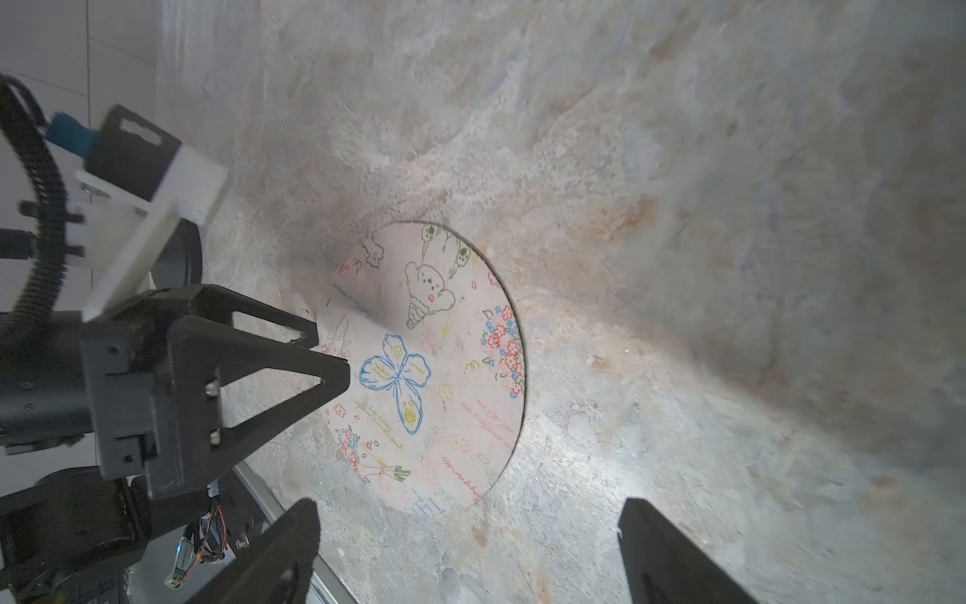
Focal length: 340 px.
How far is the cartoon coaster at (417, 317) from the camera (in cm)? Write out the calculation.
Physical size ≈ 17.8 cm
Edge pixels: (410, 223), (435, 515)
Apparent size = √((435 − 410)² + (515 − 223)²) = 293 px
Distance = focal length × physical size / apparent size = 340 × 17.8 / 293 = 20.7 cm
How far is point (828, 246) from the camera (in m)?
0.115
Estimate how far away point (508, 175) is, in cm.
17.6
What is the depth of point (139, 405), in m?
0.148
